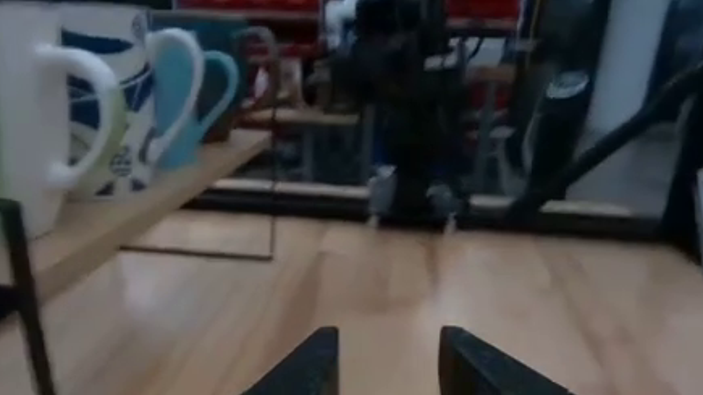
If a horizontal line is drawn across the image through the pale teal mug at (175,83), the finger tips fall below it.
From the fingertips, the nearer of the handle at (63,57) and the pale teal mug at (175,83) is the handle.
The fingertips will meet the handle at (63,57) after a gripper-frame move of 138 mm left, 63 mm up and 152 mm forward.
